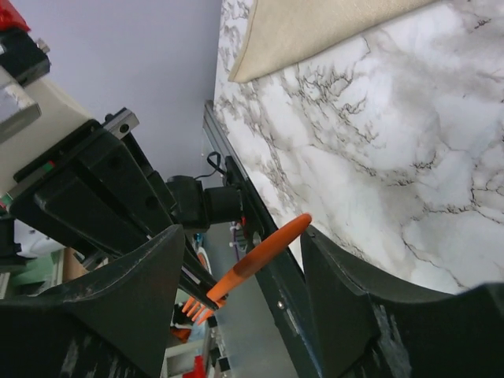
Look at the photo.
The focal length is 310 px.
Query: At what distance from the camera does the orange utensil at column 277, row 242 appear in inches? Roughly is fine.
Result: Along the camera's viewing axis, the orange utensil at column 277, row 242 is 6 inches out.
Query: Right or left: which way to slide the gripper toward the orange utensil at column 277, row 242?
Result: From the hand's current position, the orange utensil at column 277, row 242 is to the right.
